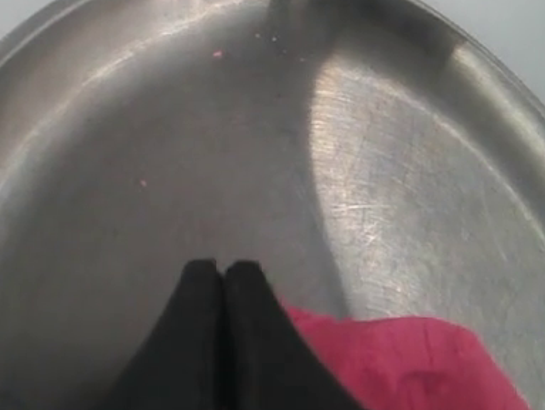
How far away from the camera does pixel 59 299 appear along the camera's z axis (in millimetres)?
143

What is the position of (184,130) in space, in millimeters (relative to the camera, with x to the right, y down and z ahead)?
(-22, -19, 175)

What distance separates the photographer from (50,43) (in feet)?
0.485

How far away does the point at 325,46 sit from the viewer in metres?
0.213

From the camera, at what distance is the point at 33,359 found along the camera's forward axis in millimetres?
137

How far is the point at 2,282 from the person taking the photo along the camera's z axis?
0.136 meters

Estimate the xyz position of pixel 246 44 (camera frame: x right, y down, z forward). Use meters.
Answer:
(-0.007, -0.045, 0.195)

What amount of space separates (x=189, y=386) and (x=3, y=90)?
3.37 inches

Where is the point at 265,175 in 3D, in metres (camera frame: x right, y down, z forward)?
(-0.002, -0.008, 0.186)

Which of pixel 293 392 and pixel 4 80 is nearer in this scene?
pixel 293 392

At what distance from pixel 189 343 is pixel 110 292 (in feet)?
0.215

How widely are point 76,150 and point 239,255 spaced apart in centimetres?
4.8

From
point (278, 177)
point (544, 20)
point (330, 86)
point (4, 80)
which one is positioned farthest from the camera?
point (544, 20)

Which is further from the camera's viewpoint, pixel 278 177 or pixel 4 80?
pixel 278 177

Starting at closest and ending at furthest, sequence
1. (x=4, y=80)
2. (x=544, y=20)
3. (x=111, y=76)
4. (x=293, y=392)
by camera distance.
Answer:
(x=293, y=392)
(x=4, y=80)
(x=111, y=76)
(x=544, y=20)

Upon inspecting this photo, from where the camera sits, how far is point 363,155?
0.211m

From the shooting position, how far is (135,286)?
0.154 m

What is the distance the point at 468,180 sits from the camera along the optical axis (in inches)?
9.32

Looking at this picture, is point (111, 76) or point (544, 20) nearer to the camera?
point (111, 76)

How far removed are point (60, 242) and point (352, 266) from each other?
82 mm

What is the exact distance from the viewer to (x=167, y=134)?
171 mm

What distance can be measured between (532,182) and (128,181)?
0.150m

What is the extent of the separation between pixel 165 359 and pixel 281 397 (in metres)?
0.016
